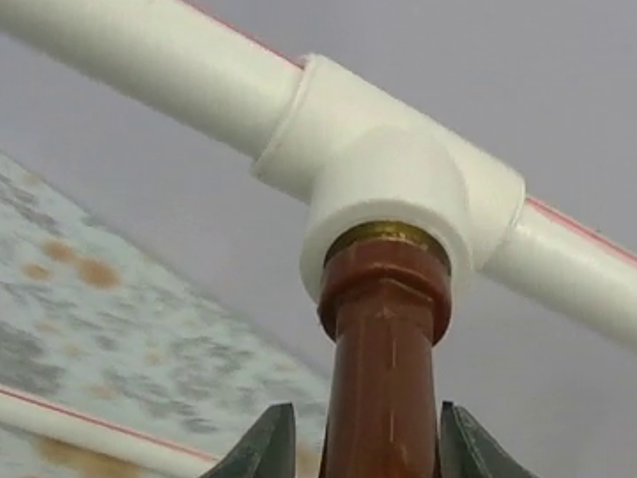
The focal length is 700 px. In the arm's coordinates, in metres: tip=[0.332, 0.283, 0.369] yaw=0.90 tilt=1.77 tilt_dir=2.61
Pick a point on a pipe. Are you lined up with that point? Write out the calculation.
Pipe: pixel (552, 259)
Spot straight below the gripper: (369, 424)
Error right in the picture: about 0.034 m
Error up in the picture: about 0.052 m
Picture right, in the arm's axes = (cos(yaw), sin(yaw)) = (cos(0.90), sin(0.90)) = (0.622, 0.783)
Picture up, in the arm's axes = (-sin(yaw), cos(yaw)) = (-0.783, 0.622)
Move = error right * picture right + error up * picture up = 0.034 * (0.622, 0.783) + 0.052 * (-0.783, 0.622) = (-0.020, 0.059) m
Target = tip + move = (0.332, 0.283) + (-0.020, 0.059) = (0.312, 0.342) m
Length of the move = sqrt((-0.020)^2 + 0.059^2) = 0.062 m
Lined up (within 0.02 m)? 0.062 >= 0.02, so no
